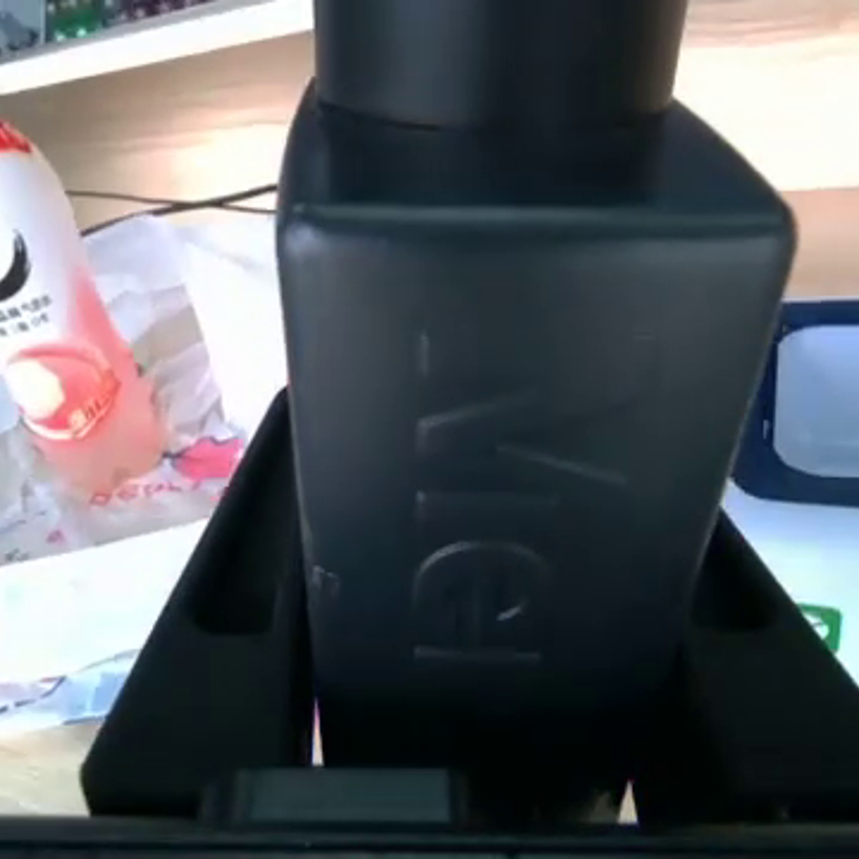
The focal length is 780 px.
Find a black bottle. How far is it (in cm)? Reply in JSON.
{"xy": [535, 237], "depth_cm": 5.3}
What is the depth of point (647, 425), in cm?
6.1
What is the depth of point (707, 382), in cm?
5.9
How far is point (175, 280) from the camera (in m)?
0.448
